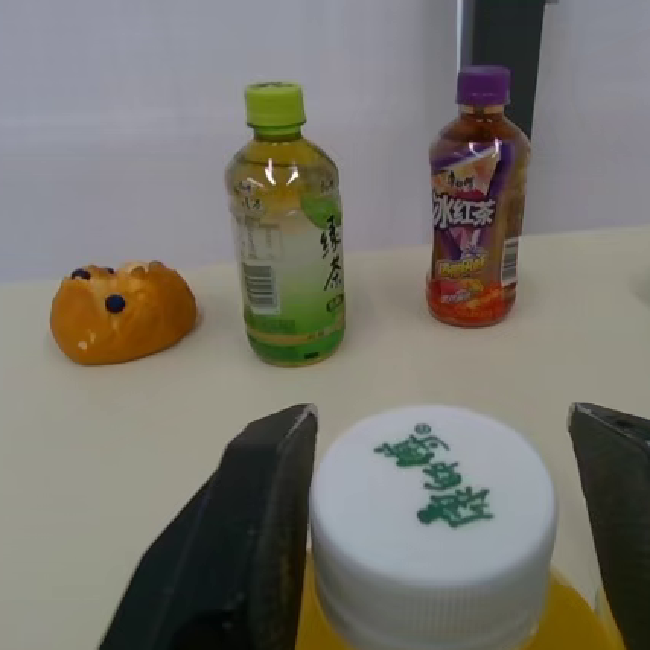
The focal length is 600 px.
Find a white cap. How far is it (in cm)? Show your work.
Location: (434, 501)
Endpoints: (312, 539), (553, 539)
Span in the image = 553 - 312 = 241 px
True span ≈ 2.7 cm
Distance = focal length * true span / span in the image = 600 * 2.7 / 241 = 6.7 cm
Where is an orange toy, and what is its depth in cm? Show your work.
Location: (113, 315)
Endpoints: (120, 266), (126, 359)
Span in the image = sqrt((126 - 120)^2 + (359 - 266)^2) = 93 px
True span ≈ 5.9 cm
Distance = focal length * true span / span in the image = 600 * 5.9 / 93 = 38.1 cm
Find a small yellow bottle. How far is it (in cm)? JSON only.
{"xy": [442, 624], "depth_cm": 6.4}
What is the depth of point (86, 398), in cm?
34.2
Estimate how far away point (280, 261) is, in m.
0.32
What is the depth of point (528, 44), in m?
0.57
